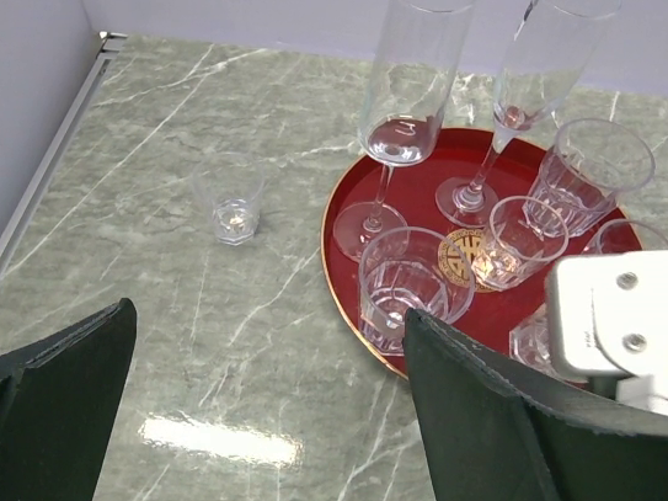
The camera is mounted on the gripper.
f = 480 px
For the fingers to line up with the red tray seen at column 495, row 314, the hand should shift 191 mm right.
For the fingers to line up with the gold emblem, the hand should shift 181 mm right.
